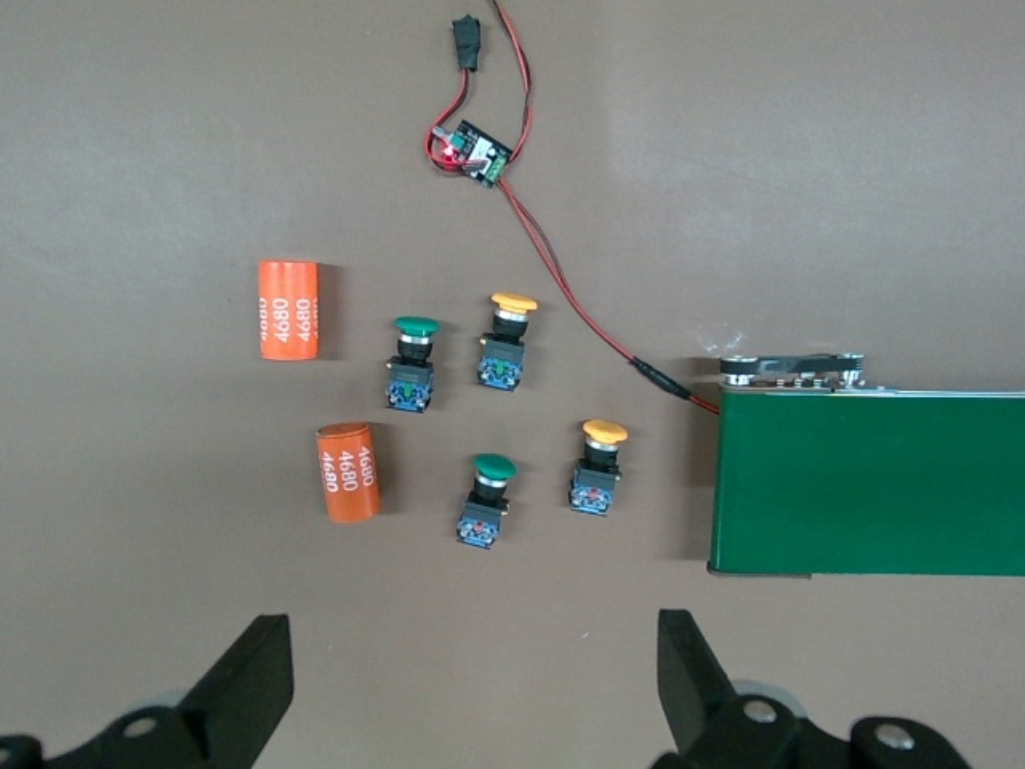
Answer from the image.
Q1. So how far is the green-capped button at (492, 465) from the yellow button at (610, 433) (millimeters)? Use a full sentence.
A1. As the crow flies, the green-capped button at (492, 465) to the yellow button at (610, 433) is 106 mm.

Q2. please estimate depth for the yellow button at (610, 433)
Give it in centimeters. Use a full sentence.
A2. In this image, the depth of the yellow button at (610, 433) is roughly 52.6 cm.

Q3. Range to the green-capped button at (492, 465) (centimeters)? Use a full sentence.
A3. The camera is separated from the green-capped button at (492, 465) by 54.0 cm.

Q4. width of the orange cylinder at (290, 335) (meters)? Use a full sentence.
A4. The estimated width of the orange cylinder at (290, 335) is 0.044 m.

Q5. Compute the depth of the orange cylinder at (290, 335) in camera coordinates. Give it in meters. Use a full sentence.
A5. In camera coordinates, the orange cylinder at (290, 335) has a depth of 0.505 m.

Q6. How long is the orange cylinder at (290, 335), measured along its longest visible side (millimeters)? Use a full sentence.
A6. The estimated length of the orange cylinder at (290, 335) is 79 mm.

